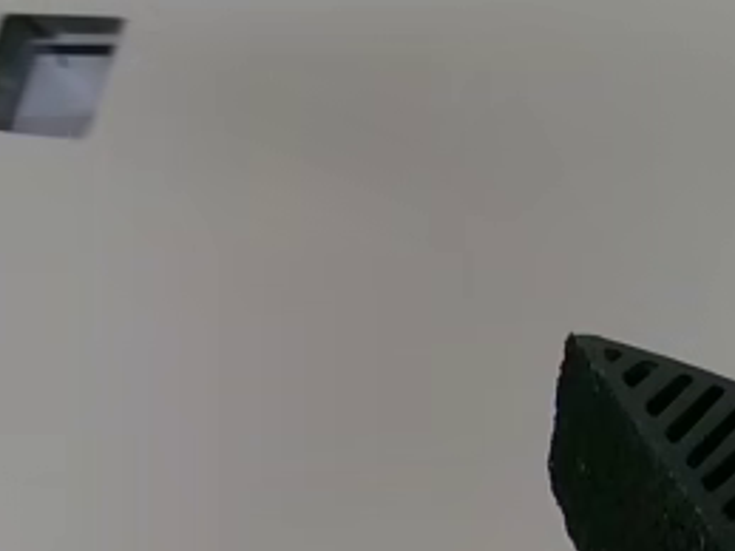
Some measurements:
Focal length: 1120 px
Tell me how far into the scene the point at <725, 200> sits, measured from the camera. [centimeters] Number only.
33.8
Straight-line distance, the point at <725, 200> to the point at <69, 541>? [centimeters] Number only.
23.4
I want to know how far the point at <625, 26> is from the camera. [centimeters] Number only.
36.6
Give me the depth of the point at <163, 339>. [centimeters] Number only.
38.1
